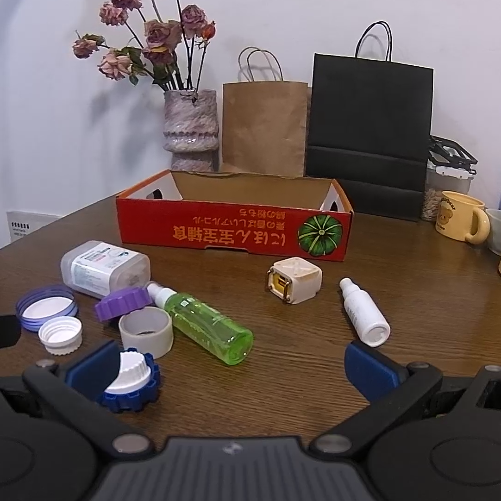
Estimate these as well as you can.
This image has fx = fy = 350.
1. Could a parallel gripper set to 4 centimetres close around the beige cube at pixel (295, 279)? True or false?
False.
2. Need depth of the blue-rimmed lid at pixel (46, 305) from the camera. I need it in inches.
13.0 inches.
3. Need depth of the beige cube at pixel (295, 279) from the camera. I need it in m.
0.345 metres.
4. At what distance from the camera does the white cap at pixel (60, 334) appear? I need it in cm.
27.6 centimetres.
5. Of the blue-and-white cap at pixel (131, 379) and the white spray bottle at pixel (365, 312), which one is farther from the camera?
The white spray bottle.
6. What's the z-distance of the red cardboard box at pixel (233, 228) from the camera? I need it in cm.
46.0 centimetres.
